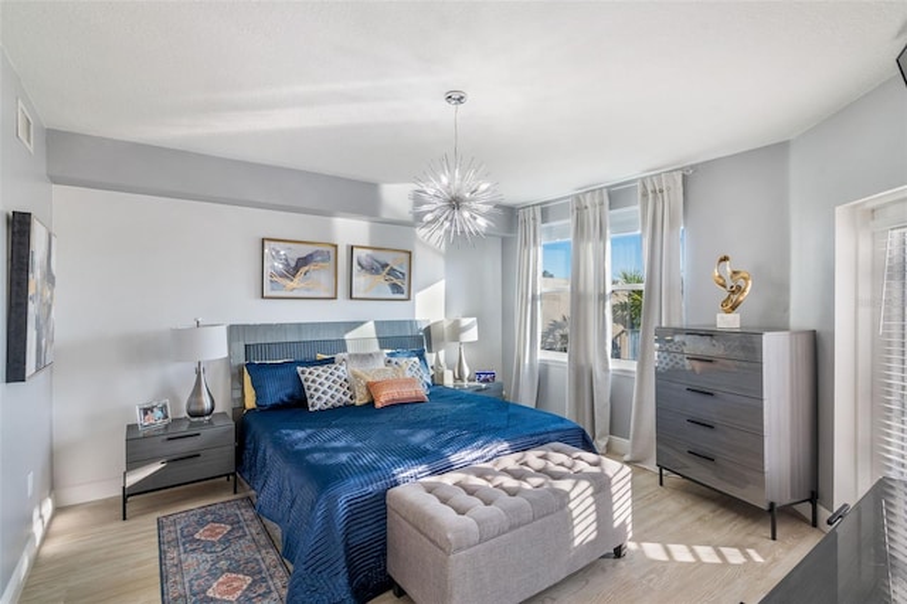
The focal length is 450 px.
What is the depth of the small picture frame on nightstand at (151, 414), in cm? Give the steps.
Edge pixels: (136, 417), (170, 411)
Actual span: about 24.5 cm
Span in the image = sqrt((170 - 136)^2 + (417 - 411)^2) = 35 px
Distance = focal length * actual span / span in the image = 450 * 24.5 / 35 = 315.0 cm
